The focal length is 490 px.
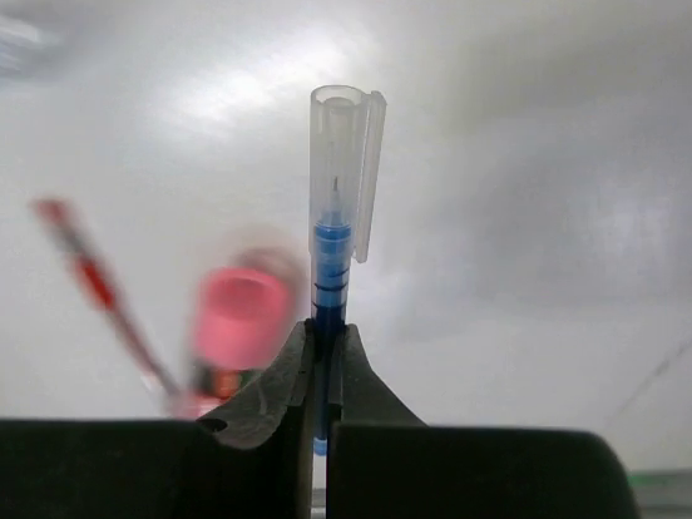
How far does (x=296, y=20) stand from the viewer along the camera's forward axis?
0.195 metres

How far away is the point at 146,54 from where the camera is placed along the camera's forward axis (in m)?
0.216

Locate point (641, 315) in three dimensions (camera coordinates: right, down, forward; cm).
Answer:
(13.0, 2.5, 21.4)

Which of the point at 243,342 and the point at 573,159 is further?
the point at 243,342

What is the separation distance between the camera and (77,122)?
0.238m

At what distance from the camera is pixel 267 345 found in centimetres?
22.9

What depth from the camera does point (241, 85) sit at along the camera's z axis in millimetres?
212

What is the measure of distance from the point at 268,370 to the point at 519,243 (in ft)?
0.477

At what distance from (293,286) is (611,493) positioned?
0.223m

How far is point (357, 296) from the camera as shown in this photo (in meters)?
0.243

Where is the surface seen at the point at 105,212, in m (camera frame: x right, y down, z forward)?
(-0.126, -0.025, 0.257)

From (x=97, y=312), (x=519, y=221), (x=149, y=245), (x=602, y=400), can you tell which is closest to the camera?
(x=519, y=221)

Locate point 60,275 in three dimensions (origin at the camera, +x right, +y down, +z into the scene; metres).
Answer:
(-0.166, 0.009, 0.285)

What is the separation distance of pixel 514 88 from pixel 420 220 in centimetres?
6.5

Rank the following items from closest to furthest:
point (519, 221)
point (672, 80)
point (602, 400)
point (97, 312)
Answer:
point (672, 80)
point (519, 221)
point (602, 400)
point (97, 312)

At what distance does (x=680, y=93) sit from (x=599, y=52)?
32 mm

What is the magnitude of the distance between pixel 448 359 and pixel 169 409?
18.4cm

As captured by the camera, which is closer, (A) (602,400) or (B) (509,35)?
(B) (509,35)

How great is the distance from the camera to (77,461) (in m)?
0.032

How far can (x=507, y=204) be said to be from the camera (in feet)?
0.679

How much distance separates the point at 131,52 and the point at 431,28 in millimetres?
130

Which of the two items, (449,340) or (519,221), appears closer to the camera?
(519,221)

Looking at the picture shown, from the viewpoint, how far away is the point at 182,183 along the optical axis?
239 millimetres
